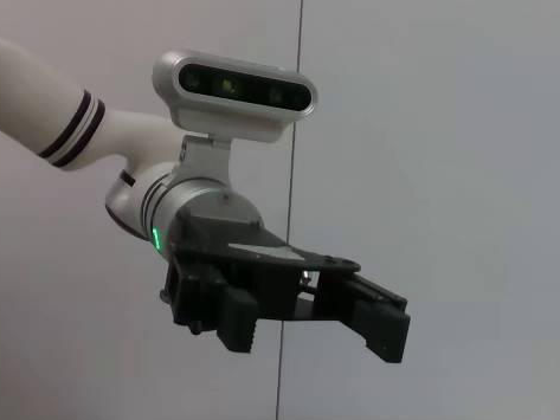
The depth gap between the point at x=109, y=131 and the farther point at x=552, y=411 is 19.2in.
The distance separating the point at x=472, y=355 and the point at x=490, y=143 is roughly 11.9in.
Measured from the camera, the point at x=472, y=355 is 40.0in away.
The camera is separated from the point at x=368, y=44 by 36.8in.
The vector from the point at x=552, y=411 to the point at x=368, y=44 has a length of 23.5in.
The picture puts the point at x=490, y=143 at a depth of 38.4in.
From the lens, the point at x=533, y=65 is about 38.1in away.
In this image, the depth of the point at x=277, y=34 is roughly 35.8in.
